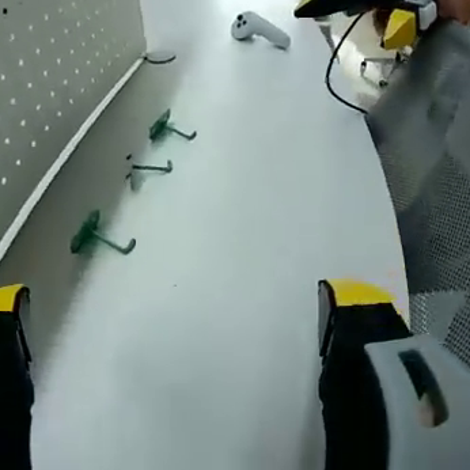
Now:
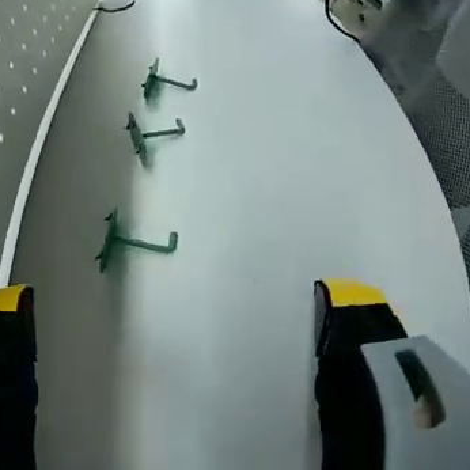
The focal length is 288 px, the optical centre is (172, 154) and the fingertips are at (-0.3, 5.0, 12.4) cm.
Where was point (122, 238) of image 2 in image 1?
[96, 234]
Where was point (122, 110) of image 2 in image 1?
[132, 146]
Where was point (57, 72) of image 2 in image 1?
[91, 107]
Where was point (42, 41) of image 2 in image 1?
[71, 75]
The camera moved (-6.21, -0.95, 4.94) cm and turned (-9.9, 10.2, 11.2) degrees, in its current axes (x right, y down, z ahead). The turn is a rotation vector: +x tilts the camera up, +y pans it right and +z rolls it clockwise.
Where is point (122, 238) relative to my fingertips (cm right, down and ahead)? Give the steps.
Same point in image 1: (96, 234)
Lens distortion: small
Corrected for the turn = (96, 234) rotated by (9.9, -10.2, -11.2) degrees = (55, 204)
Disparity in x = 55 − 122 = -67 px
Pixels from centre = 55 − 172 = -117 px
Depth = (focal length × move right − pixels from centre × move ahead) / disparity = (288 × (-6.21) − (-117) × 4.94) / (-67) = (-1788.48 − (-577.98)) / (-67) = -1210.5 / (-67) = 18.1 cm
Right of the camera ≈ -3.3 cm
Down from the camera ≈ 5.5 cm
From the fingertips = (right, down, depth) − fingertips = (-3.3, 5.5, 18.1) − (-0.3, 5.0, 12.4) = (-3.0, 0.5, 5.7) cm
Would closing now pinch that exact spot? no
